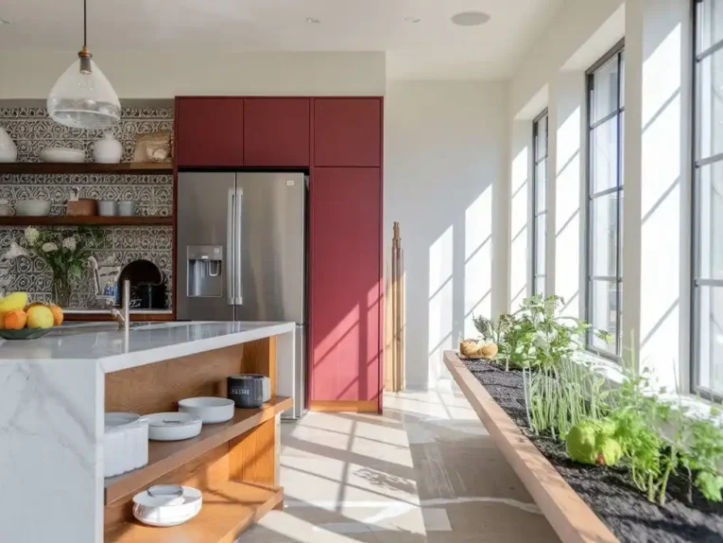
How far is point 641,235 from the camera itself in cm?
359

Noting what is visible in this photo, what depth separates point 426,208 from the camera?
6834mm

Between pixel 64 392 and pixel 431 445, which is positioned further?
pixel 431 445

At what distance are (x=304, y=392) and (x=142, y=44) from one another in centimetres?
293

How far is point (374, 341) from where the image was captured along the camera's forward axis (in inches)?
224

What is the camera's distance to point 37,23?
5.02m

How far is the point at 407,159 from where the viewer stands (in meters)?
6.83

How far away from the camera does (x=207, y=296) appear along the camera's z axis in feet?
17.7

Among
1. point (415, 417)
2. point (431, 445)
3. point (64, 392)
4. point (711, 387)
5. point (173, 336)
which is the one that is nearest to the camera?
point (64, 392)

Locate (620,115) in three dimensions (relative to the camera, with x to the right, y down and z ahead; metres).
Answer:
(1.57, -0.94, 4.54)

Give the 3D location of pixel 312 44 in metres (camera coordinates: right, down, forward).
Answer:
(-0.37, -1.72, 5.55)

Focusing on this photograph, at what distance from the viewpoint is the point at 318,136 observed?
5.65m

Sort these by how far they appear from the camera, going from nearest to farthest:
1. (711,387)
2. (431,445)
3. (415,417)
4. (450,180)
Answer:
1. (711,387)
2. (431,445)
3. (415,417)
4. (450,180)

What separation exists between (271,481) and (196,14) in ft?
10.6

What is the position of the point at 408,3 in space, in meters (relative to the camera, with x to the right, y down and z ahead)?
(0.30, -1.73, 4.76)

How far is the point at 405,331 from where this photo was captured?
6840mm

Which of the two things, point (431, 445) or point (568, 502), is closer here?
point (568, 502)

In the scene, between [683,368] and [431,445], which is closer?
[683,368]

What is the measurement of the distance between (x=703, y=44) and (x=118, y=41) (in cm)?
400

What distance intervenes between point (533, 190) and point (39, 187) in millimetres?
4258

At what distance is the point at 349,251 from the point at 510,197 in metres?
1.87

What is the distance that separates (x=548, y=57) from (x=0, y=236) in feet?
14.9

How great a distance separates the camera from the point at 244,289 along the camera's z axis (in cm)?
538
